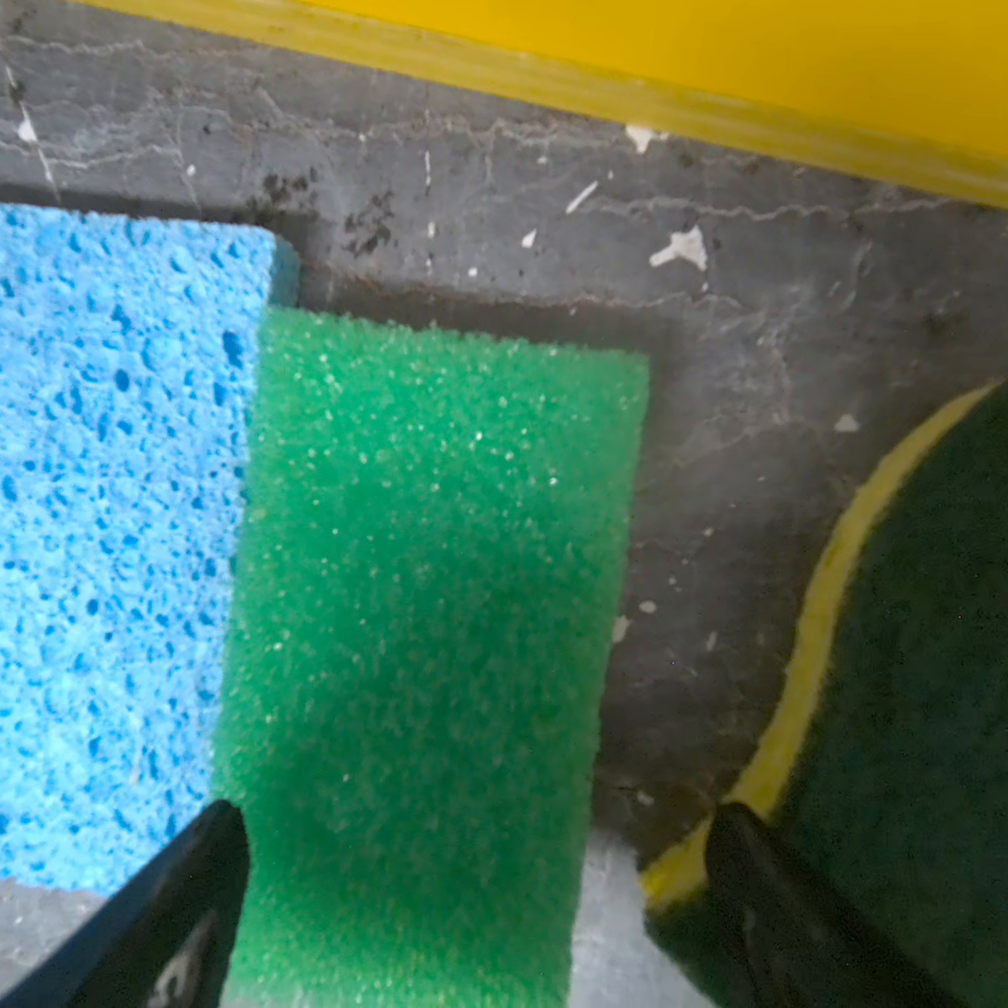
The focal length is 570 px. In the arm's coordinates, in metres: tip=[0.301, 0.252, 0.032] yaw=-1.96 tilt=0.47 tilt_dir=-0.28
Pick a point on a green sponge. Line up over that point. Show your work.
Green sponge: at (444, 456)
Spot straight below the gripper: (475, 821)
Offset right in the image ≈ -0.006 m
Offset up in the image ≈ 0.058 m
Image right, in the arm's axes = (cos(yaw), sin(yaw)) = (cos(-1.96), sin(-1.96)) = (-0.379, -0.925)
Image up, in the arm's axes = (-sin(yaw), cos(yaw)) = (0.925, -0.379)
Move = offset right × image right + offset up × image up = -0.006 × (-0.379, -0.925) + 0.058 × (0.925, -0.379) = (0.056, -0.016) m
Target = tip + move = (0.301, 0.252) + (0.056, -0.016) = (0.357, 0.236) m
Distance to move = √(0.056² + (-0.016)²) = 0.058 m
Lined up before the move (within 0.02 m)? 0.058 ≥ 0.02, so no
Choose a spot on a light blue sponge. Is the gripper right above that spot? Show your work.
Light blue sponge: at (64, 330)
Spot straight below the gripper: (475, 821)
Offset right in the image ≈ -0.076 m
Offset up in the image ≈ 0.081 m
Image right, in the arm's axes = (cos(yaw), sin(yaw)) = (cos(-1.96), sin(-1.96)) = (-0.379, -0.925)
Image up, in the arm's axes = (-sin(yaw), cos(yaw)) = (0.925, -0.379)
Move = offset right × image right + offset up × image up = -0.076 × (-0.379, -0.925) + 0.081 × (0.925, -0.379) = (0.104, 0.040) m
Target = tip + move = (0.301, 0.252) + (0.104, 0.040) = (0.405, 0.292) m
Distance to move = √(0.104² + 0.040²) = 0.111 m
Lined up (within 0.02 m)? 0.111 ≥ 0.02, so no
